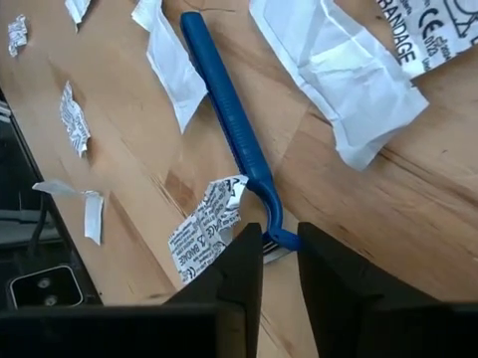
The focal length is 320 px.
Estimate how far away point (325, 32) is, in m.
0.106
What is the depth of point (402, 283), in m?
0.064
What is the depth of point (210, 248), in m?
0.146
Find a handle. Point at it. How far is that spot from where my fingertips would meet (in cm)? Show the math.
Where the fingertips would meet: pixel (284, 233), depth: about 10.9 cm
Handle: pixel (252, 164), depth: about 12.4 cm
Ahead = object depth - fingertip depth = 12.4 - 10.9 = 1.5 cm
Right of the fingertips: about -1.1 cm
Down from the fingertips: about -2.4 cm
Distance = sqrt(ahead^2 + right^2 + down^2) = sqrt(1.5^2 + (-1.1)^2 + (-2.4)^2) = 3.0 cm
